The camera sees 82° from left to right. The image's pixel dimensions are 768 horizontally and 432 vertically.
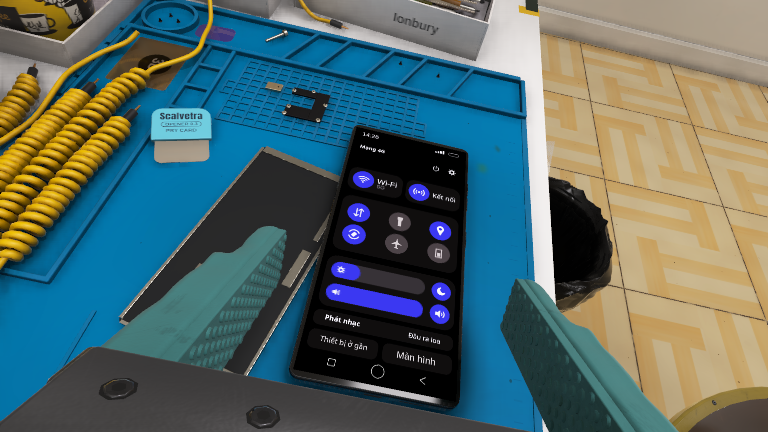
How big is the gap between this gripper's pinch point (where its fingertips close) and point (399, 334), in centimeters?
4.0

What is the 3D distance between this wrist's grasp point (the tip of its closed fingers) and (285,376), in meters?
0.070

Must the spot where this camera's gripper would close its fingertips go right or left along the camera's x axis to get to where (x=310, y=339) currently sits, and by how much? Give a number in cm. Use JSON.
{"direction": "left", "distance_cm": 3.8}

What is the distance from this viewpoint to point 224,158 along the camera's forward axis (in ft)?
0.882

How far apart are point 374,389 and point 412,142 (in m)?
0.156

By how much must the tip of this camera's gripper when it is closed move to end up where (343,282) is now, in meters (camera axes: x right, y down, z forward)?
(-0.025, 0.006, 0.037)

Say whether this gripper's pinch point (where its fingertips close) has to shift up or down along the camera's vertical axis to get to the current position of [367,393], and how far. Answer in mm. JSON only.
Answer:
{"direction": "down", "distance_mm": 51}

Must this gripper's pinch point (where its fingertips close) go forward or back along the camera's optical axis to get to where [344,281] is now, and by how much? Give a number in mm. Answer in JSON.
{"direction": "forward", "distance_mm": 37}

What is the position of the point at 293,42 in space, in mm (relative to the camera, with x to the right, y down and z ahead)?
(-71, -136, 346)

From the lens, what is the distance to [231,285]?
123 millimetres

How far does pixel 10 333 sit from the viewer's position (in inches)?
7.64

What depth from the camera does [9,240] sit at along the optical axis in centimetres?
20.5

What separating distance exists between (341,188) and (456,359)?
0.112m

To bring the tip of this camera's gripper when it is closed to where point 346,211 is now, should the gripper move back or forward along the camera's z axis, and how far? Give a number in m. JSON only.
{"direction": "forward", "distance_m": 0.062}

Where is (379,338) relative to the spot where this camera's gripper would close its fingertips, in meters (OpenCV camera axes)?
(-0.007, 0.031, 0.023)

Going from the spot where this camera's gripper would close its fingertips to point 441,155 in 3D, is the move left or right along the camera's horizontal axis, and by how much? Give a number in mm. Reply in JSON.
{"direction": "right", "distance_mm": 32}

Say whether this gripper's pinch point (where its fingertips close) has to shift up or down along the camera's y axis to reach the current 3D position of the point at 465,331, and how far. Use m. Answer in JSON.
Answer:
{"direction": "down", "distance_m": 0.032}

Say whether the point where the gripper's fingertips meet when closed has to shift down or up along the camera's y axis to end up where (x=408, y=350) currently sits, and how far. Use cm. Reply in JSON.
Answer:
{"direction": "down", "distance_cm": 3.6}

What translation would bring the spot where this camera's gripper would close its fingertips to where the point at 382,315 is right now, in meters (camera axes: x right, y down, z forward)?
(-0.006, 0.021, 0.030)

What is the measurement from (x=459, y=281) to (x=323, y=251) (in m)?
0.073
